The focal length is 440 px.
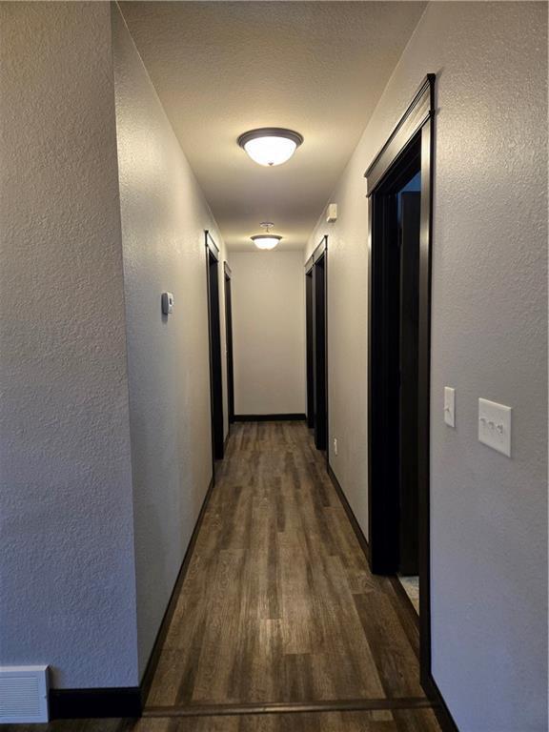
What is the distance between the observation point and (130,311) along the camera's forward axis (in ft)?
4.89

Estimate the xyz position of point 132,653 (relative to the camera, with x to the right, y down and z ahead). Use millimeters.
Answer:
(-490, 988, 1516)

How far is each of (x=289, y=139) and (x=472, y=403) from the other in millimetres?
1829

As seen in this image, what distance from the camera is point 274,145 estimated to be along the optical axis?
2.36 m

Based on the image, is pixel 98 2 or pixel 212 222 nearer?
pixel 98 2

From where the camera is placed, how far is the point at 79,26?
1.36 meters

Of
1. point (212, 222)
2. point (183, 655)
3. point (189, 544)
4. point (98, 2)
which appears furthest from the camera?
point (212, 222)

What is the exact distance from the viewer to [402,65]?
1.73 m

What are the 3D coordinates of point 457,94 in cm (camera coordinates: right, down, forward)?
(53, -78, 127)

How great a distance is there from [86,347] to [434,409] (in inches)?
46.2

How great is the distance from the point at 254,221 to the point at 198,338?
6.03 ft

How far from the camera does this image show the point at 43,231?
1.41m

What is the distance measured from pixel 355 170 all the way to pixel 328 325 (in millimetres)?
1430

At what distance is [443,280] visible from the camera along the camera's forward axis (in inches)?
54.2

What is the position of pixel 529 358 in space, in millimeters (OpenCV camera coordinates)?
(543, -15, 939)

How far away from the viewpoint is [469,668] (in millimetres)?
1260

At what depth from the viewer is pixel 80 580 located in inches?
58.9

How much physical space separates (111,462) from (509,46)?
5.16 feet

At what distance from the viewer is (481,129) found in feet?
3.70

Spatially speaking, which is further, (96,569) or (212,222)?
(212,222)

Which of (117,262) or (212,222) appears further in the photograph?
(212,222)

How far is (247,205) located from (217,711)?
3.44 m

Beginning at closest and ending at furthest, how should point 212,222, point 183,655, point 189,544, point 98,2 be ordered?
point 98,2
point 183,655
point 189,544
point 212,222
